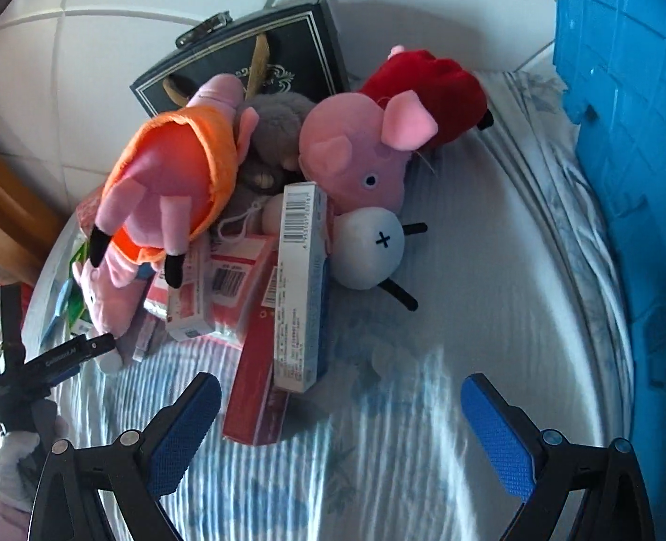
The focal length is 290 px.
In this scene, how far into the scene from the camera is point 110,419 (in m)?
0.235

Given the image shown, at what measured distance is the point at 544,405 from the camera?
0.152m

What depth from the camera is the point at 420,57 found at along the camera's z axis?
0.682ft

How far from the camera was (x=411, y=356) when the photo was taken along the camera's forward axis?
20.0 cm

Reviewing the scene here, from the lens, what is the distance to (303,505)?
0.162 m

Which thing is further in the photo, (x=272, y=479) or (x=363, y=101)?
(x=363, y=101)

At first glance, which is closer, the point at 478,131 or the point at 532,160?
the point at 532,160

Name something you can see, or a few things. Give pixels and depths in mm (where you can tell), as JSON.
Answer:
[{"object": "round white plush", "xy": [371, 247], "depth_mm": 191}, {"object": "red box", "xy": [257, 393], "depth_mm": 173}, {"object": "black case", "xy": [299, 50], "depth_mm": 269}, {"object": "grey plush", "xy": [271, 128], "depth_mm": 222}, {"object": "long white-and-blue carton", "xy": [299, 289], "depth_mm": 175}, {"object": "blue plastic crate", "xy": [653, 180]}]

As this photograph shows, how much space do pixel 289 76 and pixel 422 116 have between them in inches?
8.09

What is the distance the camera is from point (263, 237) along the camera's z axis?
22.7 cm

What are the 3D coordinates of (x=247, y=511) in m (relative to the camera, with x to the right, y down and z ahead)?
(-0.071, 0.190, 0.166)

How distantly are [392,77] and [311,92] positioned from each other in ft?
0.483

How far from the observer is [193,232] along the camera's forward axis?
0.588ft

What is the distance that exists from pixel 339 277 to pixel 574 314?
19.0 centimetres

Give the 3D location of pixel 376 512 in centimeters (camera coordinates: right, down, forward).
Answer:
(2.9, 16.7, 14.9)

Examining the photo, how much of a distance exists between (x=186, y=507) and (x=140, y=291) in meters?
0.231

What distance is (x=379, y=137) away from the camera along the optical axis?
0.682ft

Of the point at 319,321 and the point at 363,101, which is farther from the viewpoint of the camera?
the point at 363,101
